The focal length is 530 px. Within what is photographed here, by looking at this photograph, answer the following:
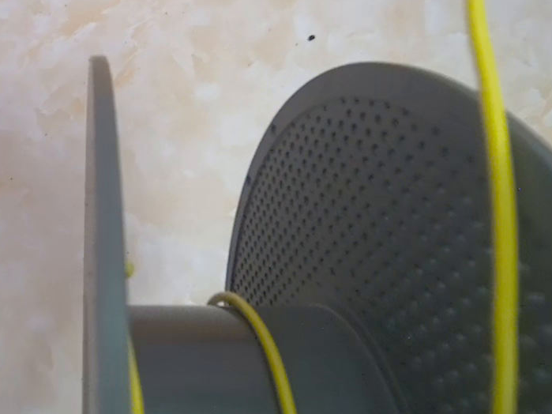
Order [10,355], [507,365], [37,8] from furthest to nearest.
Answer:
1. [37,8]
2. [10,355]
3. [507,365]

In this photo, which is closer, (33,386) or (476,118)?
(476,118)

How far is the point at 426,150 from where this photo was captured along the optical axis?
11.1 cm

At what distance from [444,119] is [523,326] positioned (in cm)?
3.4

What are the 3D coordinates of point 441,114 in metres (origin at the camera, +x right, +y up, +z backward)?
(0.027, 0.016, -0.108)

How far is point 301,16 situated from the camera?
0.374 metres

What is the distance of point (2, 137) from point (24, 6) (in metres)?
0.093

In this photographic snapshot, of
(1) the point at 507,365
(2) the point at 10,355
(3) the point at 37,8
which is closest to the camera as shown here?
(1) the point at 507,365

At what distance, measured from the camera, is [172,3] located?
35.8 centimetres

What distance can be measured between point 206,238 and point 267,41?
0.432ft

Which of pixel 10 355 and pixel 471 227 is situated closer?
pixel 471 227

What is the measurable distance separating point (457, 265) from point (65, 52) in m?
0.306

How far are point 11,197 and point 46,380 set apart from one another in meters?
0.107

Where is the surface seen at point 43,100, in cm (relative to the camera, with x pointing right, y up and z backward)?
(-15.4, 6.6, -32.6)

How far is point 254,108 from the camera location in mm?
354

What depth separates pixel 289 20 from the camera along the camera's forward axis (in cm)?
37.1

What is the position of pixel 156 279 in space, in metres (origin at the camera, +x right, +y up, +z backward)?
(-0.073, -0.042, -0.321)

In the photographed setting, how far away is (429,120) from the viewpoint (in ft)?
0.364

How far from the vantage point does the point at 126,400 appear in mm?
67

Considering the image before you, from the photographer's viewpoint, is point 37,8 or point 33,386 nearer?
point 33,386

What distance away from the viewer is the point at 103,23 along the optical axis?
13.58 inches

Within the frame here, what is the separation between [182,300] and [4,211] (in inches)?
4.90

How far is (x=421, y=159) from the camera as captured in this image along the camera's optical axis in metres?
0.112
